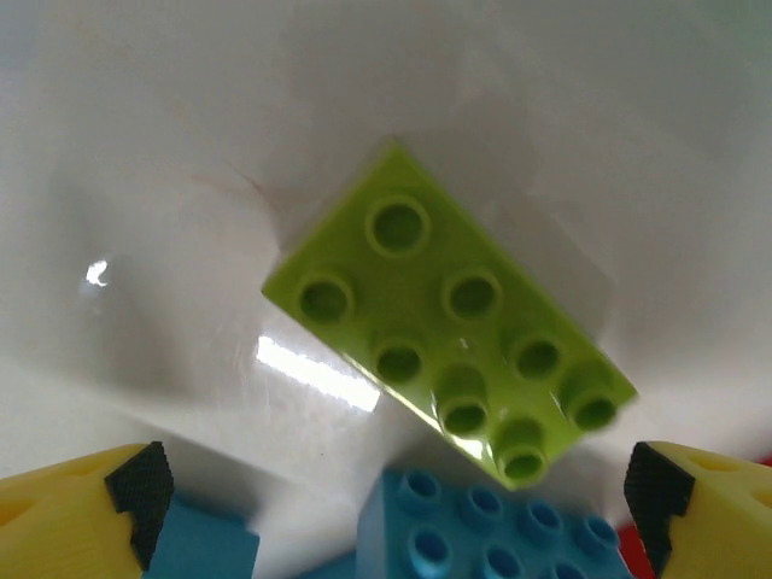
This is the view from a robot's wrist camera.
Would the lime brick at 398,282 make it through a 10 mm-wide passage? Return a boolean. False
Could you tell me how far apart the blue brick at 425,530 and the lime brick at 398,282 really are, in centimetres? 5.6 cm.
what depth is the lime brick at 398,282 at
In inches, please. 2.9 in.
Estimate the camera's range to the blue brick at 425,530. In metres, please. 0.098 m.
